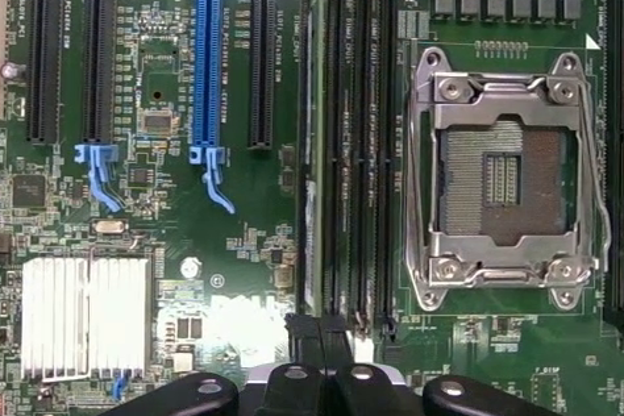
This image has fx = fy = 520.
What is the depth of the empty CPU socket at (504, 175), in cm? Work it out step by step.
True span ~ 8.5 cm
Edge pixels: (504, 73), (504, 286)
Apparent span = 286 - 73 = 213 px
Depth = focal length * true span / apparent span = 520 * 8.5 / 213 = 20.8 cm
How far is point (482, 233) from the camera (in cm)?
20.5
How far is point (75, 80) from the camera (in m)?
0.200
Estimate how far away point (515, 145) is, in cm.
20.6
